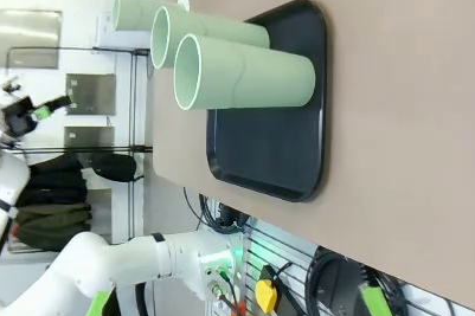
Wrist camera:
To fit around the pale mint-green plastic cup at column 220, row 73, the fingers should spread 3 inches.
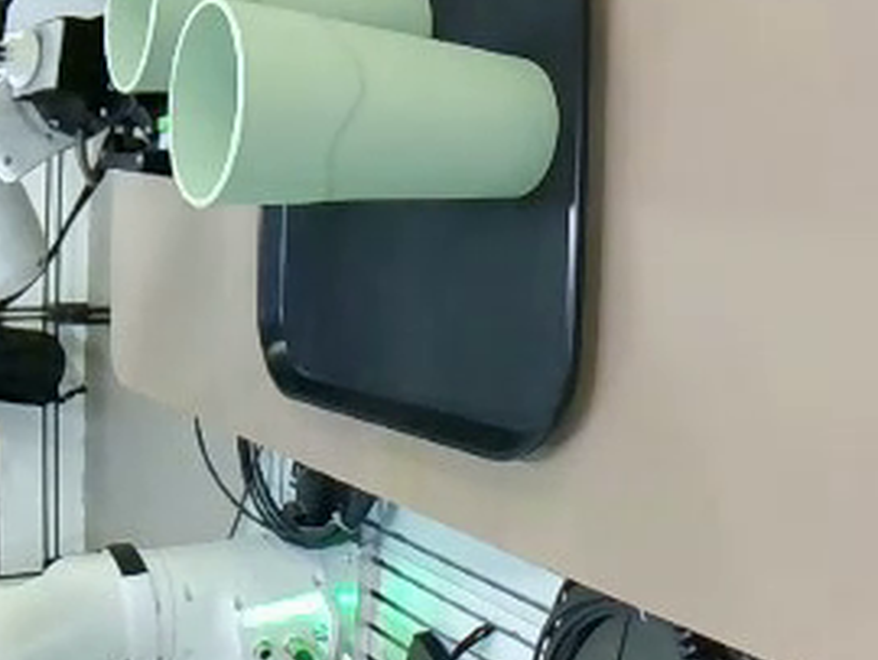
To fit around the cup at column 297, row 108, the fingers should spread 3 inches.
